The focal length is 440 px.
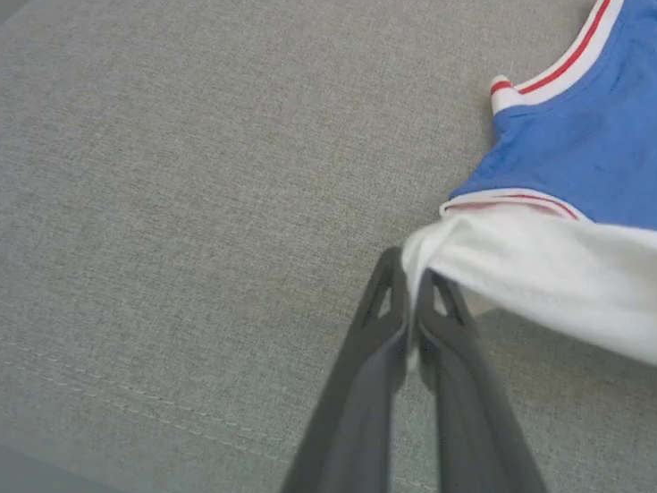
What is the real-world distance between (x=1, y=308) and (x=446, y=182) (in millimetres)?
198

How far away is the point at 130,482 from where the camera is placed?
179 mm

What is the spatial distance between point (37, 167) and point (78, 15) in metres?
0.105

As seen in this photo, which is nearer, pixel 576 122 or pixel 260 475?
pixel 260 475

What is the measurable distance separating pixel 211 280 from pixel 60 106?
122mm

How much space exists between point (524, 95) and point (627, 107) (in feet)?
0.195

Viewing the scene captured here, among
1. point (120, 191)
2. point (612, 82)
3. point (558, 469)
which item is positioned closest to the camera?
point (558, 469)

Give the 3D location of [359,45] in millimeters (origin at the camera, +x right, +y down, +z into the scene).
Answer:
(18, -116, 248)

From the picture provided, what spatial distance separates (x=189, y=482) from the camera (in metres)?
0.178

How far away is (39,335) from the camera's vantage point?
0.194 metres

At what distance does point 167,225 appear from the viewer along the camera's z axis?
0.203 metres

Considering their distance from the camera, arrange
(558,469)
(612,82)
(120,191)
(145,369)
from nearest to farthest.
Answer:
(558,469) < (145,369) < (120,191) < (612,82)

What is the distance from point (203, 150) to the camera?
0.217 meters

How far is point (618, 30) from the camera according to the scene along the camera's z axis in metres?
0.252

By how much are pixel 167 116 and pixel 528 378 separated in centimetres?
20.7

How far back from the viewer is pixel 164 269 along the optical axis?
0.645 ft

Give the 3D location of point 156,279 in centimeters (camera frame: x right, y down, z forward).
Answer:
(-7.1, 1.3, 19.6)

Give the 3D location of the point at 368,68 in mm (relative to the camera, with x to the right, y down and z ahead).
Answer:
(22, -99, 239)

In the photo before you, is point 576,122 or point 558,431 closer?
point 558,431

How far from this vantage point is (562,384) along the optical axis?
0.574 feet

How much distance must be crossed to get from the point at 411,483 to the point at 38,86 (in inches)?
9.99

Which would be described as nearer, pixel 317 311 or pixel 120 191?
pixel 317 311

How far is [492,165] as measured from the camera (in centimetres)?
20.6
